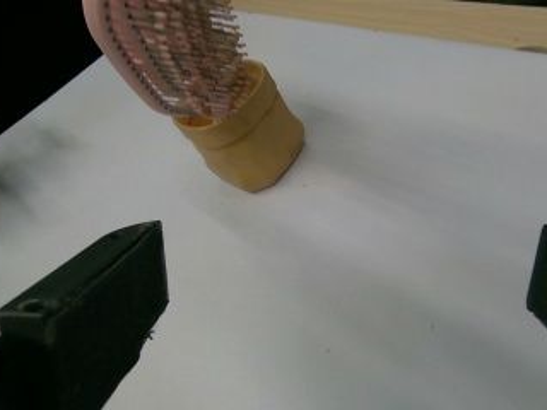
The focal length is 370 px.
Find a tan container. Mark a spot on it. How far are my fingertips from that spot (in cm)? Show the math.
Where the fingertips would meet: at (338, 226), depth ≈ 11.2 cm
Tan container: at (250, 144), depth ≈ 26.6 cm
Forward = object depth - fingertip depth = 26.6 - 11.2 = 15.4 cm
Right of the fingertips ≈ -5.1 cm
Down from the fingertips ≈ -5.0 cm
Distance = sqrt(forward^2 + right^2 + down^2) = sqrt(15.4^2 + (-5.1)^2 + (-5.0)^2) = 17.0 cm
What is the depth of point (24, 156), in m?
0.452
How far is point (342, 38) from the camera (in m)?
0.397
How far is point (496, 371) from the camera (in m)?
0.187
